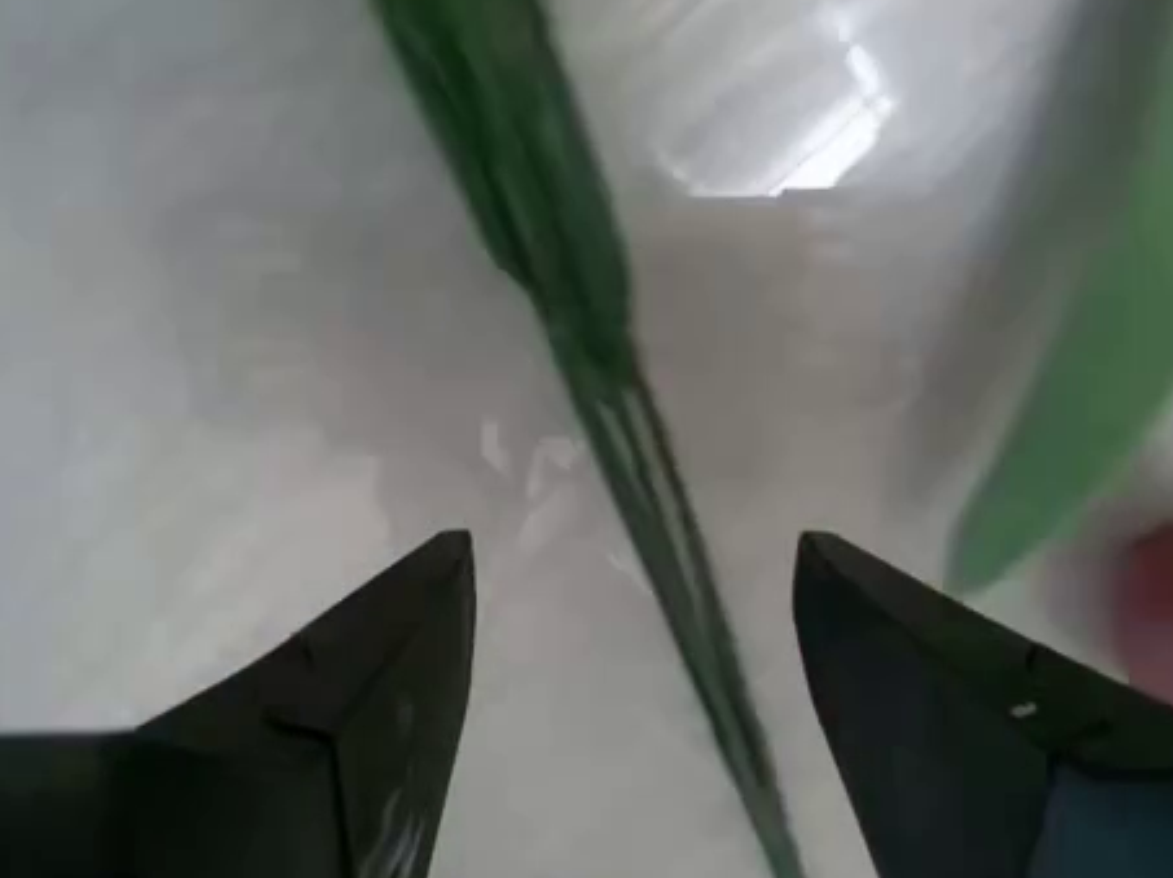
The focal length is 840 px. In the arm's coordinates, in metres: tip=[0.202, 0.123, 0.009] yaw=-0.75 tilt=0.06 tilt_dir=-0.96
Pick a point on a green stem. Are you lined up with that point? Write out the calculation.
Green stem: pixel (602, 402)
Where the gripper would land: (628, 522)
Offset right in the picture ≈ -0.004 m
Offset up in the picture ≈ 0.019 m
Picture right, in the arm's axes = (cos(yaw), sin(yaw)) = (cos(-0.75), sin(-0.75)) = (0.732, -0.682)
Picture up, in the arm's axes = (-sin(yaw), cos(yaw)) = (0.682, 0.732)
Move = offset right · picture right + offset up · picture up = -0.004 · (0.732, -0.682) + 0.019 · (0.682, 0.732) = (0.010, 0.017) m
New position = tip + move = (0.202, 0.123) + (0.010, 0.017) = (0.212, 0.140) m
Distance to move = √(0.010² + 0.017²) = 0.01972 m
Lined up (within 0.02 m)? 0.01972 < 0.02, so yes
